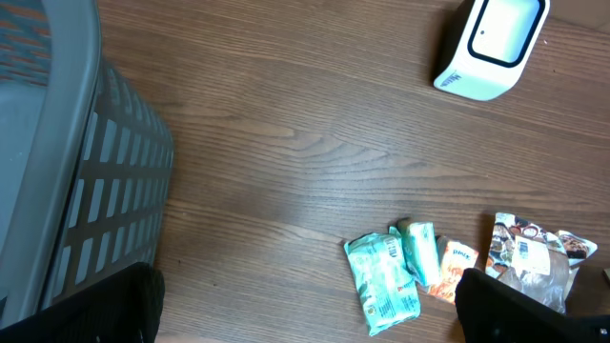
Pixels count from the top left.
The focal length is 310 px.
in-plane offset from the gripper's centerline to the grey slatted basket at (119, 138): left 12.2 cm; up 0.4 cm
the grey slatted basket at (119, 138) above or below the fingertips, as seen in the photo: above
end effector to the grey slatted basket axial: 11.9 cm
